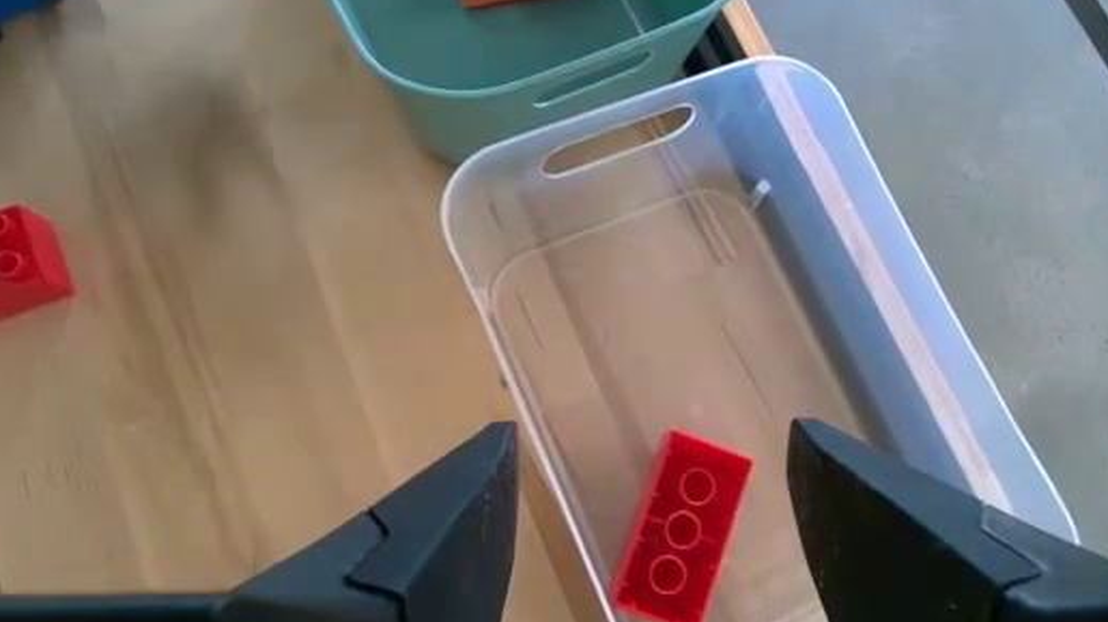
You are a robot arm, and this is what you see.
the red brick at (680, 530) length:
6.5 centimetres
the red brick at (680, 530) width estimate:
3.3 centimetres
